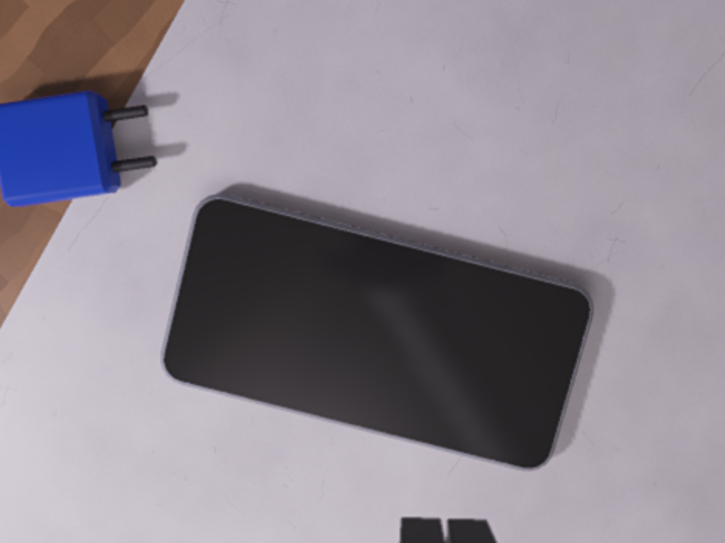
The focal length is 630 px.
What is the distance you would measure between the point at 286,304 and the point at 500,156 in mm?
100

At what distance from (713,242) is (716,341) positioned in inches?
1.54

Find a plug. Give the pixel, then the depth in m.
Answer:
(59, 147), 0.227 m

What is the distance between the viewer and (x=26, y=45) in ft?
0.779

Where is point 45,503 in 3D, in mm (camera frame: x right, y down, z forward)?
(-129, 94, 260)

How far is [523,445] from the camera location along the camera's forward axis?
0.245 meters

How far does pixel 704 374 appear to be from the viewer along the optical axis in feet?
0.817

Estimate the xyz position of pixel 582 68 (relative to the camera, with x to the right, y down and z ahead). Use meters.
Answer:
(0.084, -0.077, 0.235)

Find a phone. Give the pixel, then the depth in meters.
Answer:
[375,332], 0.241 meters

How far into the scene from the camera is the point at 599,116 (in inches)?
9.35

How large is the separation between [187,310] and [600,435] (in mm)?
170

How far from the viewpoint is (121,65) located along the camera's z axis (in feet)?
0.780

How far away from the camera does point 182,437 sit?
0.838 feet

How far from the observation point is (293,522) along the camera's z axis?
25.9 centimetres

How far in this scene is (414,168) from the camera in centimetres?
24.1

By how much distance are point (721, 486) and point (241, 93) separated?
245 mm
